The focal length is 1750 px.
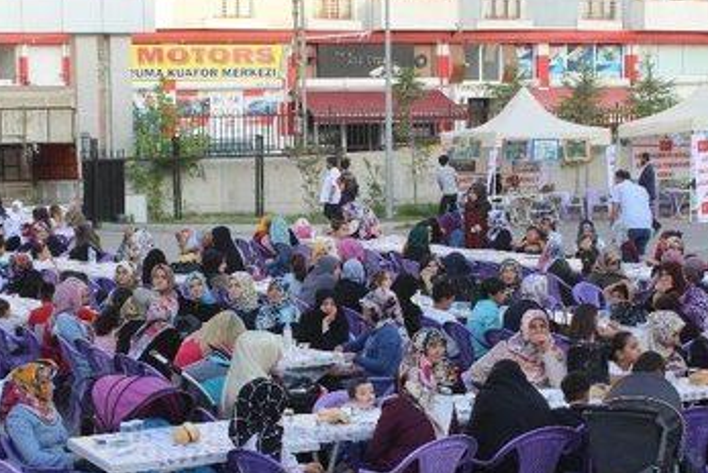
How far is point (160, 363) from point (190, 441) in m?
2.85

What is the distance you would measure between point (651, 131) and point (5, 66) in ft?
71.2

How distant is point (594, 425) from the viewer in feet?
30.5

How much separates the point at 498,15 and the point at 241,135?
12922 mm

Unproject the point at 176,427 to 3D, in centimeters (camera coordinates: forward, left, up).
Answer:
(991, 101, -108)

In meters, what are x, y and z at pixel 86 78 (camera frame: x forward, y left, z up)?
(40.21, 6.13, 3.63)

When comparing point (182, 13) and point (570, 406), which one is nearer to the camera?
point (570, 406)

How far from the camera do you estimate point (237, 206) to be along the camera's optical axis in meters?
38.8

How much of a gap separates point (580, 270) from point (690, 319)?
4.72 metres

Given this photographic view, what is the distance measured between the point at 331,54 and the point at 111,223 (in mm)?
21219

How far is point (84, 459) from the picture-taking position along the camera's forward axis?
375 inches

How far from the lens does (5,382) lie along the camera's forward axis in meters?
10.5

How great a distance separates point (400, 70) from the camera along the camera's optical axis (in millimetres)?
54671

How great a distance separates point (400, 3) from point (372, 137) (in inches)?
215

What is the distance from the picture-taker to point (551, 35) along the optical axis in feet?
197

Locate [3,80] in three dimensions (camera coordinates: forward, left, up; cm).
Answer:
(4658, 934, 415)

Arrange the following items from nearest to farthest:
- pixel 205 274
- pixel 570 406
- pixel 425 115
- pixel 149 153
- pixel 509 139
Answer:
pixel 570 406 < pixel 205 274 < pixel 509 139 < pixel 149 153 < pixel 425 115

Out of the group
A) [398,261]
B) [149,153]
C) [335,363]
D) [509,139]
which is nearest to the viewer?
[335,363]

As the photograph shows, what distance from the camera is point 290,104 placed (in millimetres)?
54742

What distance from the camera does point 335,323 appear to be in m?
13.4

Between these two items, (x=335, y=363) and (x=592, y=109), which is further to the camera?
(x=592, y=109)

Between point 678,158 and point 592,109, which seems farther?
point 592,109

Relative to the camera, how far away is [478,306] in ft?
45.3
